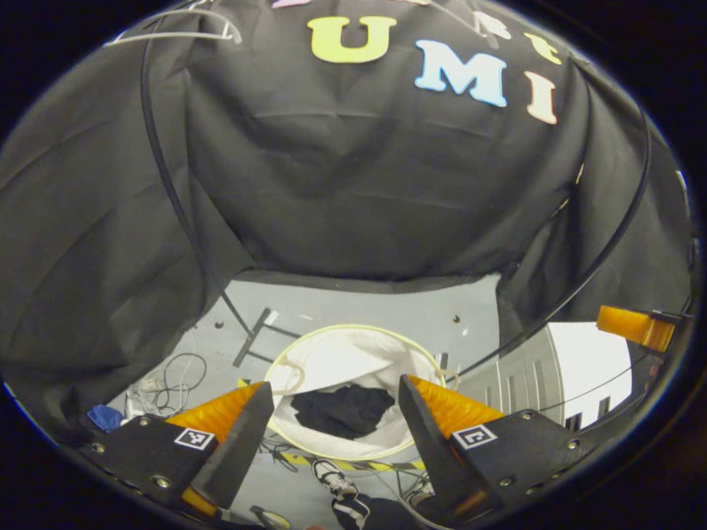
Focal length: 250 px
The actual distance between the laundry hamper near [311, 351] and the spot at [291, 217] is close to sixty-four centimetres.
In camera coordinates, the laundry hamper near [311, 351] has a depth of sixty-five centimetres.
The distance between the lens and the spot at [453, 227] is one hundred three centimetres.
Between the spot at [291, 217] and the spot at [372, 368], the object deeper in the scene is the spot at [291, 217].
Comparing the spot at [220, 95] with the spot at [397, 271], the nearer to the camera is the spot at [220, 95].
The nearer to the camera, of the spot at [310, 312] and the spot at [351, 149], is the spot at [351, 149].
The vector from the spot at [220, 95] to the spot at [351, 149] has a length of fifty-nine centimetres.
